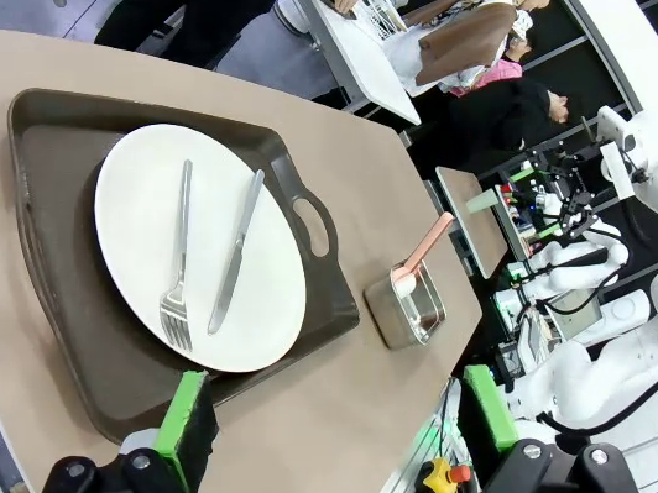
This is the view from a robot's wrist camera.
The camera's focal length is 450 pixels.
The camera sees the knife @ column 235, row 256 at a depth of four hundred forty-five millimetres.
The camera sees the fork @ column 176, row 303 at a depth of three hundred fifty-eight millimetres.
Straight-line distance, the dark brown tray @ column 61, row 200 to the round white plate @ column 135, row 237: seventy-one millimetres.
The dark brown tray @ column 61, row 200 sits three hundred fifteen millimetres from the camera.
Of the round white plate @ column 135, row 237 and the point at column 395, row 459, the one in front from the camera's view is the round white plate @ column 135, row 237.
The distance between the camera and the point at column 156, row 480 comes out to eighty-five millimetres.
